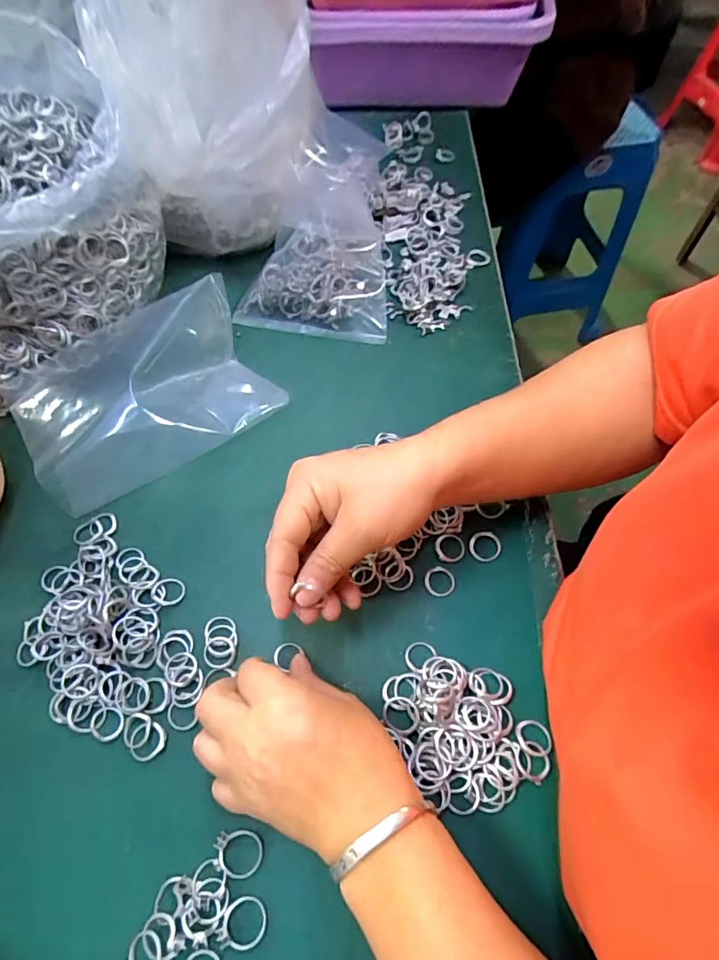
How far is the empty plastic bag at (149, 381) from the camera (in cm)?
39.1
